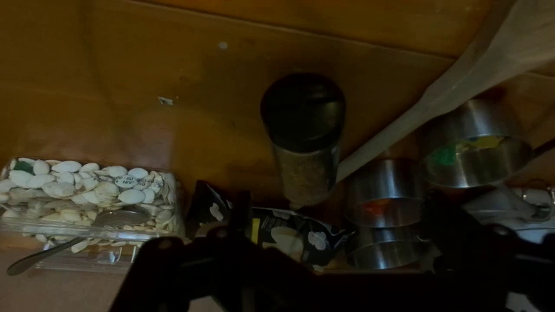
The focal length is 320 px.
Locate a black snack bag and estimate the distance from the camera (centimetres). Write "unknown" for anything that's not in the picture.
<282, 234>, 31.0 centimetres
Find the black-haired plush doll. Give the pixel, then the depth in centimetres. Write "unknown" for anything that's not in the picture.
unknown
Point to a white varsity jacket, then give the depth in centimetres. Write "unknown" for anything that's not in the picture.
unknown
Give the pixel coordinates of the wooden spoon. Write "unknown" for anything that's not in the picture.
<416, 112>
